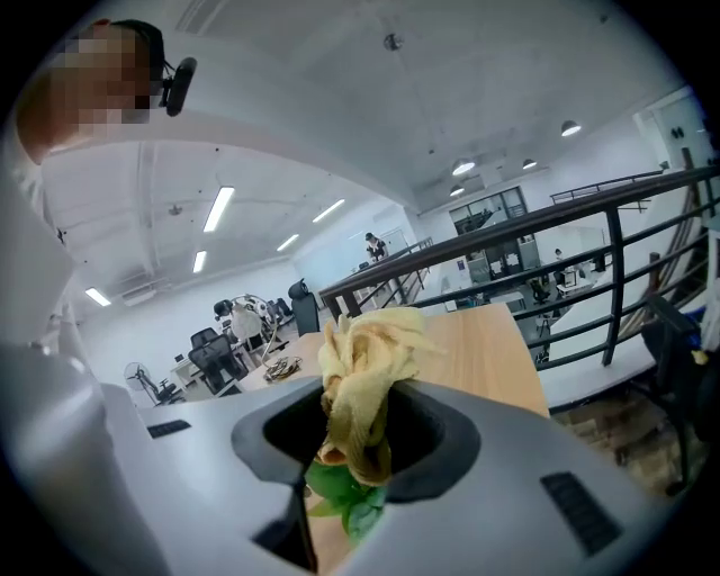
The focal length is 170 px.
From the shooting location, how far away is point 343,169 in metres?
1.70

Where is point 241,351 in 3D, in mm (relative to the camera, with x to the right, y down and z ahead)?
(-1835, 933, 2276)

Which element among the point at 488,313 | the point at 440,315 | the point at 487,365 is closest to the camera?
the point at 487,365

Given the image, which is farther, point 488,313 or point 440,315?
point 440,315

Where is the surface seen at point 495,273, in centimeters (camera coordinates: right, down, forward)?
(629.0, -82.7, 660.2)

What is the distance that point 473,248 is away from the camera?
59.4 centimetres

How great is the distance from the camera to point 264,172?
2.70 meters

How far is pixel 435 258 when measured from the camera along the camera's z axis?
2.215 ft

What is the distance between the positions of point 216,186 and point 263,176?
0.94 meters

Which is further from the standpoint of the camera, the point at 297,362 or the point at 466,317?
the point at 297,362

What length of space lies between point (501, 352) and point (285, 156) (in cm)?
178.1

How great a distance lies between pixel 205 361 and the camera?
1.53 m

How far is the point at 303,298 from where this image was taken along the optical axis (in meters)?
1.55

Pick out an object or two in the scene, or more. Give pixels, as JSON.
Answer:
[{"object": "yellow cloth", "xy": [365, 360]}]

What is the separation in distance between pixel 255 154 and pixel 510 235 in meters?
3.49

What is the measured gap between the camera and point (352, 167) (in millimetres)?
1721

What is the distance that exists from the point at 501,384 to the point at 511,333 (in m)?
0.18

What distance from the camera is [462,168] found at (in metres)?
2.75
